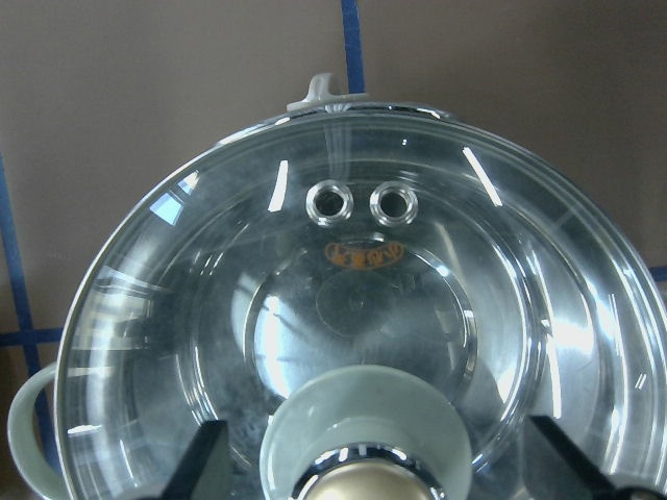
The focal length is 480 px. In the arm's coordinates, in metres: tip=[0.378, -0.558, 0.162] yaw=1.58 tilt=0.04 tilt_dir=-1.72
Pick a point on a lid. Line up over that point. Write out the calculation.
Lid: pixel (513, 273)
Spot straight below the gripper: (372, 427)
Offset right in the image ≈ 0.076 m
Offset up in the image ≈ 0.037 m
Image right, in the arm's axes = (cos(yaw), sin(yaw)) = (cos(1.58), sin(1.58)) = (-0.009, 1.000)
Image up, in the arm's axes = (-sin(yaw), cos(yaw)) = (-1.000, -0.009)
Move = offset right × image right + offset up × image up = 0.076 × (-0.009, 1.000) + 0.037 × (-1.000, -0.009) = (-0.038, 0.076) m
New position = tip + move = (0.378, -0.558) + (-0.038, 0.076) = (0.340, -0.482) m
Length of the move = √((-0.038)² + 0.076²) = 0.085 m
Lined up to begin with (within 0.02 m)? 0.085 ≥ 0.02, so no
